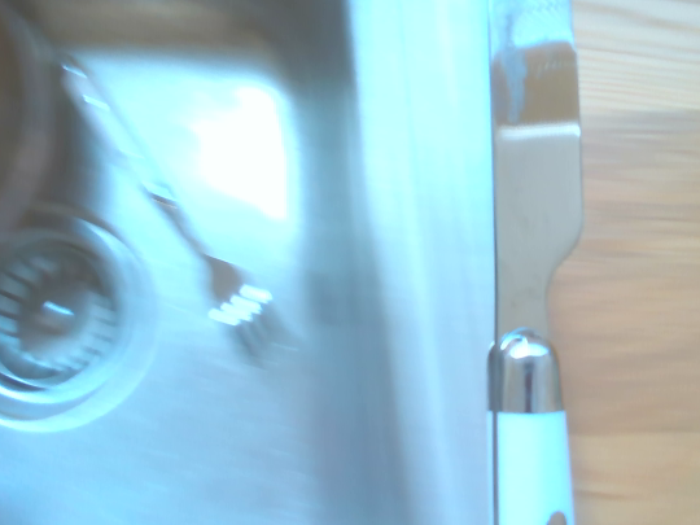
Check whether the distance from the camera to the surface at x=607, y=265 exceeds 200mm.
yep
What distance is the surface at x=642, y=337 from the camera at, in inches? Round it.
The surface at x=642, y=337 lies at roughly 10in from the camera.
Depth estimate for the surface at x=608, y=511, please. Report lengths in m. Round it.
In this image, the depth of the surface at x=608, y=511 is roughly 0.24m.
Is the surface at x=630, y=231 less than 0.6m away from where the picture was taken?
yep
